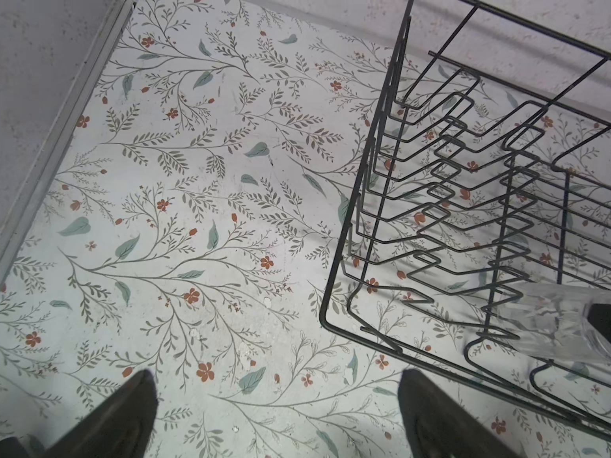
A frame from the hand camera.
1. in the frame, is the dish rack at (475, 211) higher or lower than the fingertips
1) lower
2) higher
2) higher
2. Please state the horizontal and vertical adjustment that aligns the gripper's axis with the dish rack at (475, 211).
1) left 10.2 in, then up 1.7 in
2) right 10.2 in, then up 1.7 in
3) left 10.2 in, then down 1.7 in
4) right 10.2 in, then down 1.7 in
4) right 10.2 in, then down 1.7 in
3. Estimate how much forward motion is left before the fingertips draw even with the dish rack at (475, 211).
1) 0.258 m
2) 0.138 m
1) 0.258 m
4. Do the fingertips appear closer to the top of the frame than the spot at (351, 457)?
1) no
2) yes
2) yes
